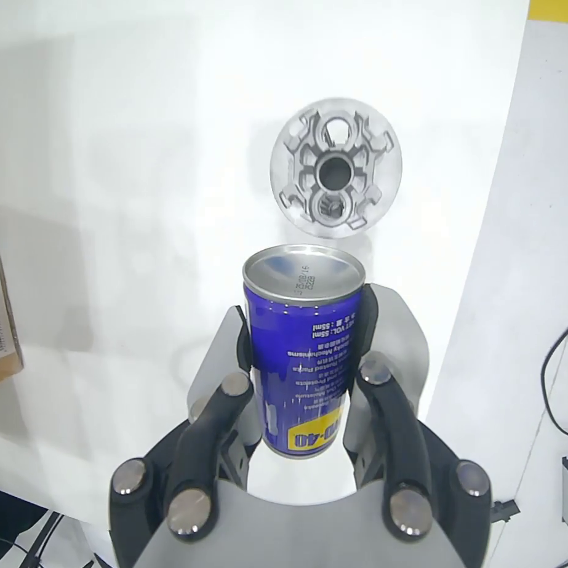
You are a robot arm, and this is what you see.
The estimate for the length of the blue can at column 302, row 292 is 3.2 inches.
From the lens, the blue can at column 302, row 292 is about 3.7 inches away.
The estimated width of the blue can at column 302, row 292 is 1.4 inches.
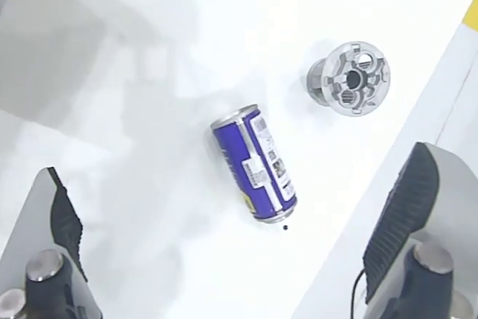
From the lens, the blue can at column 242, row 134 is about 11.0 inches away.
